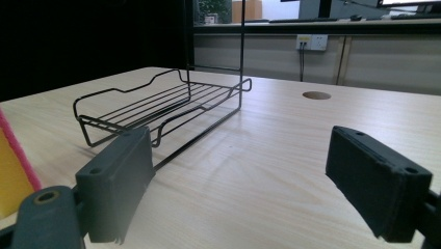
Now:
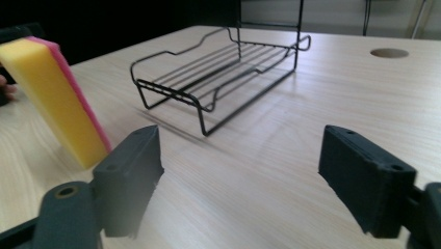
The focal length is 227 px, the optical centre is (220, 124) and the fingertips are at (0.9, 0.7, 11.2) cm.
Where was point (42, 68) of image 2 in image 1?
out of view
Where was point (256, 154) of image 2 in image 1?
[201, 187]
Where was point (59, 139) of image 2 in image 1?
out of view
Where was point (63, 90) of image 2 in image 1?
out of view
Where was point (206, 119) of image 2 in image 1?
[153, 155]
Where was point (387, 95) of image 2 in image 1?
[317, 130]
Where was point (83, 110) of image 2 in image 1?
[10, 147]
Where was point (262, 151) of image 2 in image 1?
[207, 185]
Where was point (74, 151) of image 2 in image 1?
out of view
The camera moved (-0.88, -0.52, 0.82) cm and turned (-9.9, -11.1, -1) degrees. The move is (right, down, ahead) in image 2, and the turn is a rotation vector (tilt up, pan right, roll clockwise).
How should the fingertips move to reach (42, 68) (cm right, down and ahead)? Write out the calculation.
Same point in image 1: out of view, so can't triangulate
Estimated depth ≈ 15.9 cm
Right of the camera ≈ -12.6 cm
Down from the camera ≈ -4.0 cm
Offset = (right, down, depth) − fingertips = (-12.6, -4.0, 15.9) − (0.9, 0.7, 11.2) = (-13.5, -4.7, 4.7) cm
Would closing now pinch that exact spot? no
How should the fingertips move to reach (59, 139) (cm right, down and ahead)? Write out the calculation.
Same point in image 1: out of view, so can't triangulate
Estimated depth ≈ 20.7 cm
Right of the camera = (x − centre x) × depth ÷ focal length = (59 − 220) × 20.7 ÷ 227 = -14.7 cm
Down from the camera = (y − centre y) × depth ÷ focal length = (139 − 124) × 20.7 ÷ 227 = 1.4 cm
Offset = (right, down, depth) − fingertips = (-14.7, 1.4, 20.7) − (0.9, 0.7, 11.2) = (-15.6, 0.7, 9.5) cm
Would closing now pinch that exact spot? no
